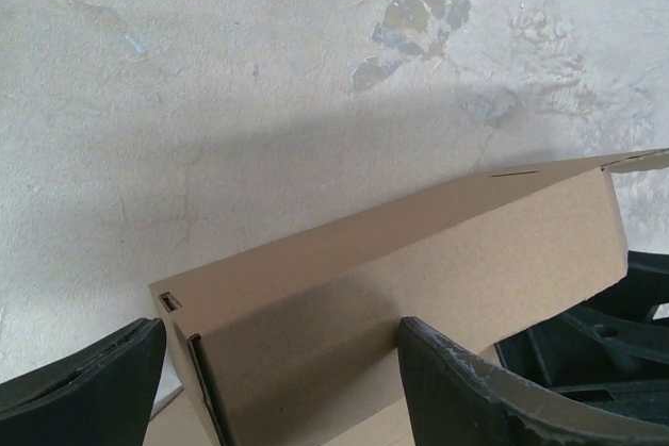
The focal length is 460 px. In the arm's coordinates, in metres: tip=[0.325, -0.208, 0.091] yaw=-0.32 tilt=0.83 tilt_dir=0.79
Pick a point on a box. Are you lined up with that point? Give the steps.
Box: at (476, 255)
Spot straight below the gripper: (279, 327)
Offset right in the picture ≈ 0.066 m
Offset up in the picture ≈ 0.022 m
Picture right, in the arm's axes = (cos(yaw), sin(yaw)) = (cos(-0.32), sin(-0.32)) = (0.949, -0.315)
Picture up, in the arm's axes = (-sin(yaw), cos(yaw)) = (0.315, 0.949)
Move = offset right * picture right + offset up * picture up = 0.066 * (0.949, -0.315) + 0.022 * (0.315, 0.949) = (0.070, 0.000) m
Goal = tip + move = (0.325, -0.208) + (0.070, 0.000) = (0.395, -0.208) m
Distance to move = sqrt(0.070^2 + 0.000^2) = 0.070 m
Lined up (within 0.02 m)? 0.070 >= 0.02, so no
